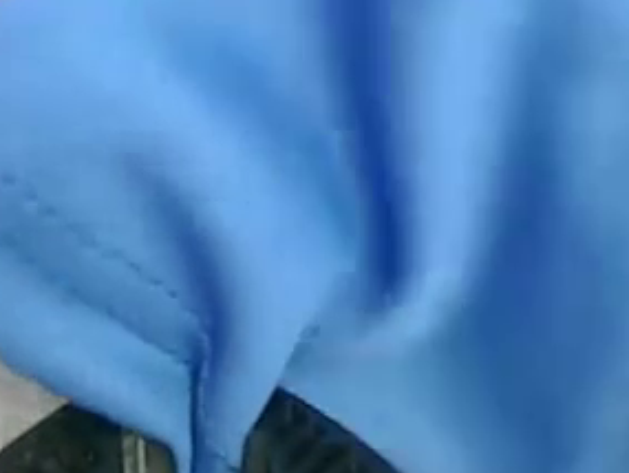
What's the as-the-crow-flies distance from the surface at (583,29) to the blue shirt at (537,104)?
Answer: Around 10 millimetres
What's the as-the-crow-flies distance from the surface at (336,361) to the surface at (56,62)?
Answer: Around 53 millimetres
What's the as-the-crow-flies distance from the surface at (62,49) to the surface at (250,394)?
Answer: Around 47 millimetres
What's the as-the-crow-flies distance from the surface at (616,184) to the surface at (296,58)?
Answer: Around 42 millimetres
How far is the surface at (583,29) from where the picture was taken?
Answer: Around 111 millimetres
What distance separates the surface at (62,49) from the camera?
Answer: Around 105 millimetres
